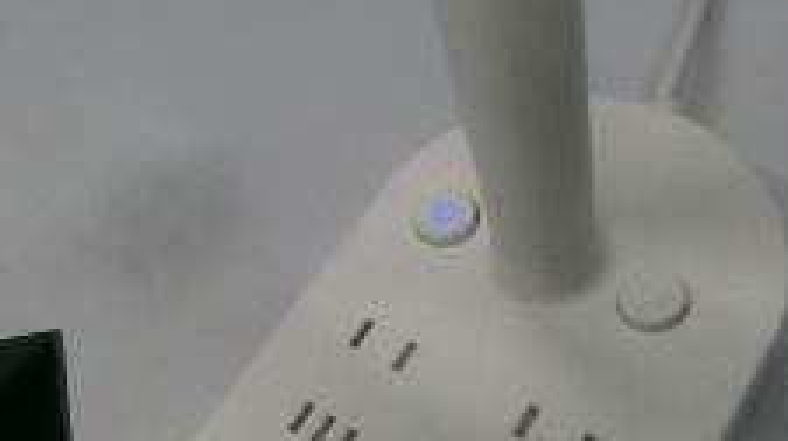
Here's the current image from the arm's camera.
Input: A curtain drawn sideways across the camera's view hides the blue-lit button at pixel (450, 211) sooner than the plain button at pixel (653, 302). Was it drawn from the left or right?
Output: left
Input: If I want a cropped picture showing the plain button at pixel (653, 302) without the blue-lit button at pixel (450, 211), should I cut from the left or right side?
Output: left
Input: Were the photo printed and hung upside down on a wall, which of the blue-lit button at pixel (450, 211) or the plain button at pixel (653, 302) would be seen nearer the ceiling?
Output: the plain button
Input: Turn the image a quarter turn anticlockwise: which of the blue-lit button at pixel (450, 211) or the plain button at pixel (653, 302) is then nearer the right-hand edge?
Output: the plain button
